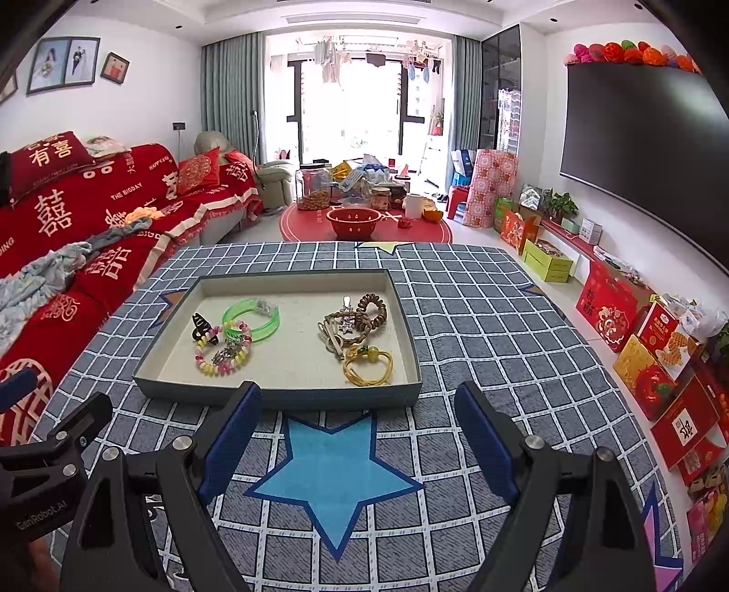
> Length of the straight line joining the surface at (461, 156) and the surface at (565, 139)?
The distance from the surface at (461, 156) to the surface at (565, 139) is 1.33 m.
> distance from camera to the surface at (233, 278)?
The distance between the lens and the surface at (233, 278) is 0.39 m.
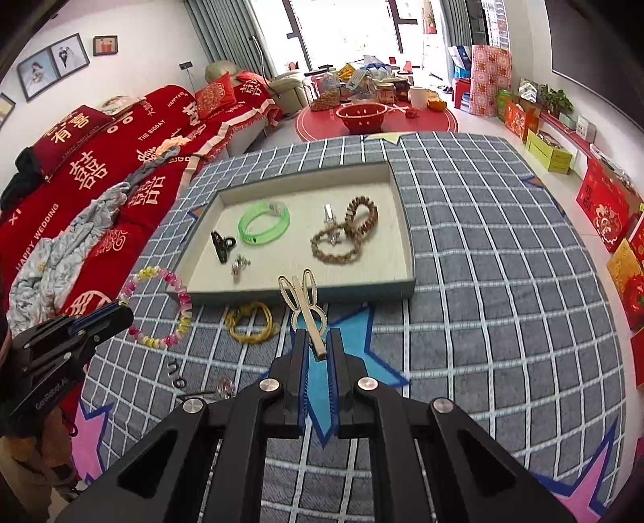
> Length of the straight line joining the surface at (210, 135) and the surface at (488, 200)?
The distance from the surface at (210, 135) to the surface at (488, 200) is 1.55 m.
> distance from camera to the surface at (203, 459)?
The distance between the lens and the surface at (203, 459) is 0.05 m.
